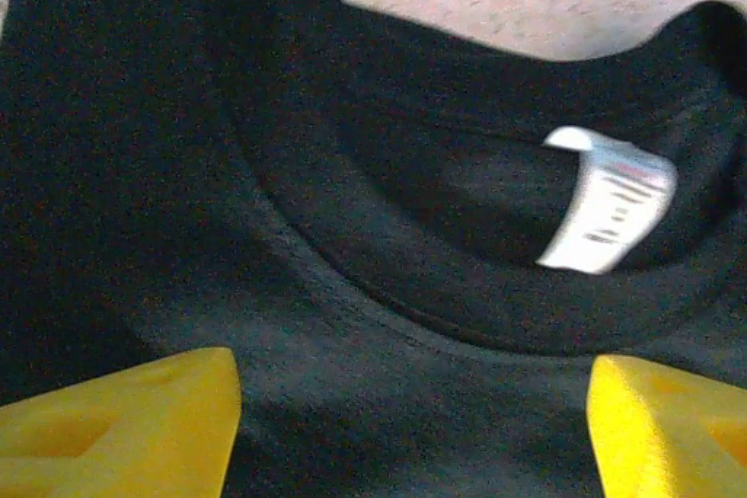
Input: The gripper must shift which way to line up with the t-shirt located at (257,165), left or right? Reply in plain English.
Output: Compared with the jaws, the t-shirt is off to the left.
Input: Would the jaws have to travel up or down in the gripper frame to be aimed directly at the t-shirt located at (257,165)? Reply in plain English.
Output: In the gripper frame, the vertical direction toward the t-shirt located at (257,165) is up.
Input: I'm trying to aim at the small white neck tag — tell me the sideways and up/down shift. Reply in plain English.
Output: Aligning the claw with the small white neck tag in the gripper's frame takes 0.050 metres to the right and 0.010 metres up.
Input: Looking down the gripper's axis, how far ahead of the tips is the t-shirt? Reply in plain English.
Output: For the fingertips to be even with the t-shirt, the arm must advance 0.039 metres.
